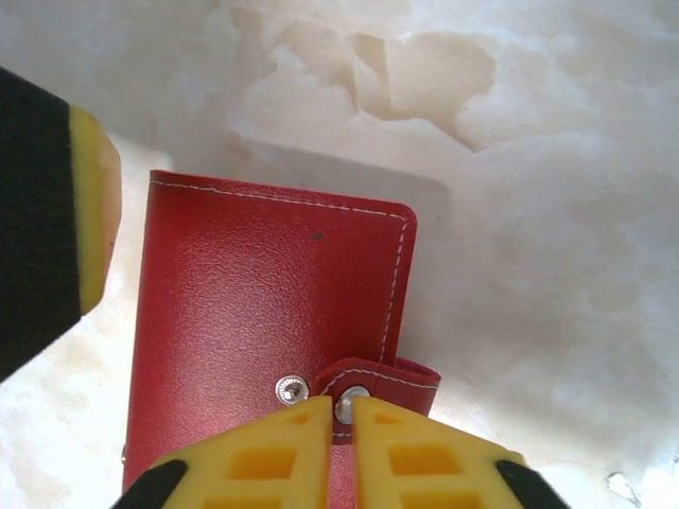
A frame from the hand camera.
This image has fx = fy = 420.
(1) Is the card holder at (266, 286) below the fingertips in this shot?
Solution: No.
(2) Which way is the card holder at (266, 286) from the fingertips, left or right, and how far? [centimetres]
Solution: Left: 1.8 centimetres.
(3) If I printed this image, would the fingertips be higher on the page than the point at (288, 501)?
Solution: Yes.
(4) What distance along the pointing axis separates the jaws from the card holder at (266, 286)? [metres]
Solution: 0.021 metres.
